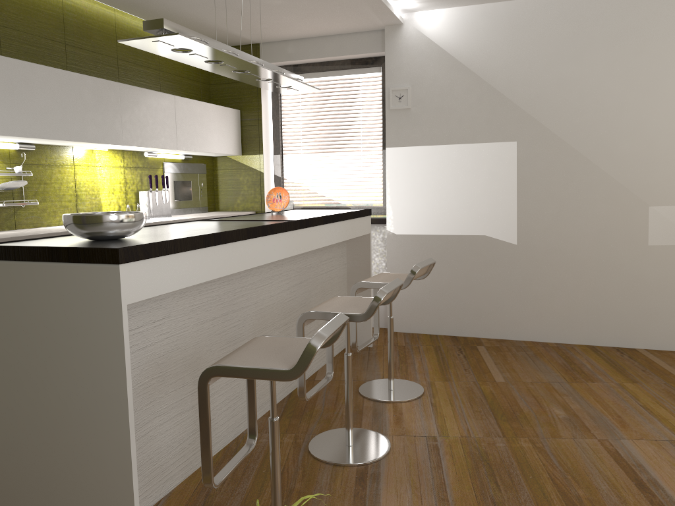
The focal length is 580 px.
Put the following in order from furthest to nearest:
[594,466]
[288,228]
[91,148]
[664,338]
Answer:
[664,338]
[91,148]
[288,228]
[594,466]

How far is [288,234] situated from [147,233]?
2.73ft

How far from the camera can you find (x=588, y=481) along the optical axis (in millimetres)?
2590

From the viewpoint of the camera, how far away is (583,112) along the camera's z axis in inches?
179

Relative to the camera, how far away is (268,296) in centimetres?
345

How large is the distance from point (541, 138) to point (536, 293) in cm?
126

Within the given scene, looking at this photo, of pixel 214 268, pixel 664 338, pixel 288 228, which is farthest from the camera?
pixel 664 338

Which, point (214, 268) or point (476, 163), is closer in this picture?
point (214, 268)

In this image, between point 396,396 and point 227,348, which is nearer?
point 227,348

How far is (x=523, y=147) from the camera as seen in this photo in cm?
472

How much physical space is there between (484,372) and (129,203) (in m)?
3.02

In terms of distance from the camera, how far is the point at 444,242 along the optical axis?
5029 millimetres

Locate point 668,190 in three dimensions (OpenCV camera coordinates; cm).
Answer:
(250, -48, 441)

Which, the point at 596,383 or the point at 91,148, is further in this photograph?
the point at 91,148

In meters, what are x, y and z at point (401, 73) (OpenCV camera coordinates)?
(0.55, -1.53, 4.99)

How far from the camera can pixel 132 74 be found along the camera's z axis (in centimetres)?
467

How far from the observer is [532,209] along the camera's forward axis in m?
4.76

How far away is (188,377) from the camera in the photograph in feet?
8.82

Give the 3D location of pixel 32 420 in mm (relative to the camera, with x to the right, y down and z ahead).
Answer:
(-1125, 619, 2157)

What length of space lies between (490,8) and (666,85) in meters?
1.45

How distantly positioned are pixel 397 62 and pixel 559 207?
1.82 meters

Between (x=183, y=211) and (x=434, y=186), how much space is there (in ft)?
7.44

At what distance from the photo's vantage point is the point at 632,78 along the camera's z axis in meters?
4.41
